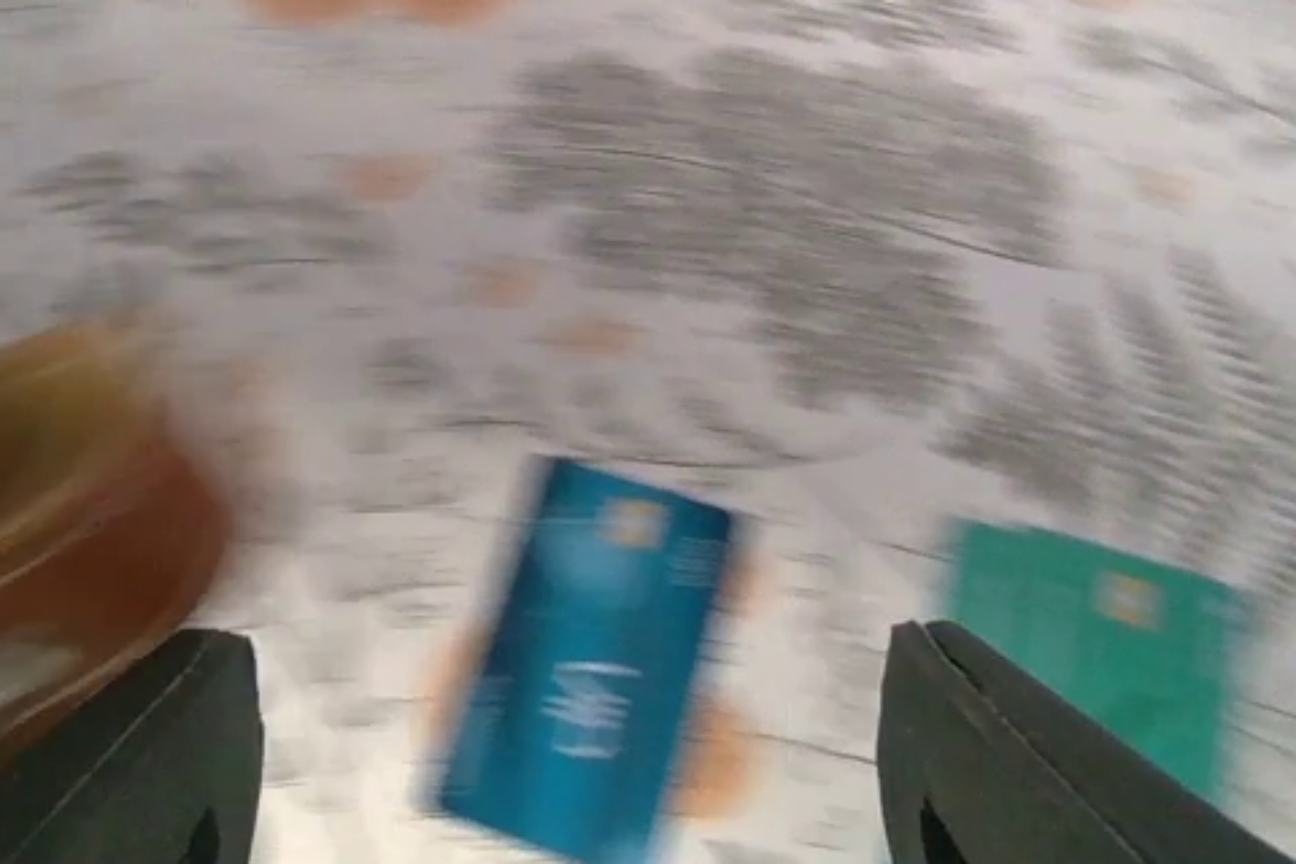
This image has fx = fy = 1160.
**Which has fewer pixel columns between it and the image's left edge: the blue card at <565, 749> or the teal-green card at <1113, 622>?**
the blue card

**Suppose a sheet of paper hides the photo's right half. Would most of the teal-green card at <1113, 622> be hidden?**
yes

